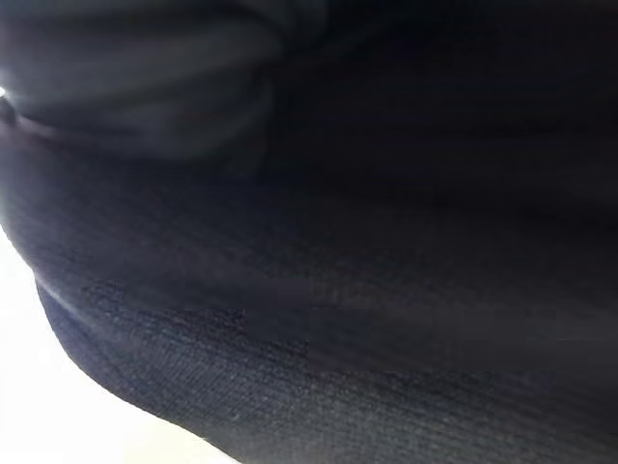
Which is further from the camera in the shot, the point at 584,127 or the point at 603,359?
the point at 584,127

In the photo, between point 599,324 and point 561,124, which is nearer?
point 599,324

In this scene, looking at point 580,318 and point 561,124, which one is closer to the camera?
point 580,318

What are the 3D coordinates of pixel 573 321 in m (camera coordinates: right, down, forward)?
(0.037, 0.010, 0.041)

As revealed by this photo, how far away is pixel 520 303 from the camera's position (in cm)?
4.3

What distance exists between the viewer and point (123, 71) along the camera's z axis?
4.7 cm

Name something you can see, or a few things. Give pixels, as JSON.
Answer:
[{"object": "black fabric", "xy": [387, 290]}]

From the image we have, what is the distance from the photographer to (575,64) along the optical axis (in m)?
0.06

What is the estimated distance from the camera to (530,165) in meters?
0.06

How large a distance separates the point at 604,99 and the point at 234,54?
73 millimetres

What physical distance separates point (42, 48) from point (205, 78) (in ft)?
0.08

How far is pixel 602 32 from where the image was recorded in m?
0.06

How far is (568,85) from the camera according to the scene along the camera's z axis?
0.06m

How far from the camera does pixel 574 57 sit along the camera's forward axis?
63 millimetres

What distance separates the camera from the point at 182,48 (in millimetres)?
48

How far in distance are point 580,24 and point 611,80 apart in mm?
13

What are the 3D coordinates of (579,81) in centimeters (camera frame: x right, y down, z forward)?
(5.9, -3.4, 6.3)
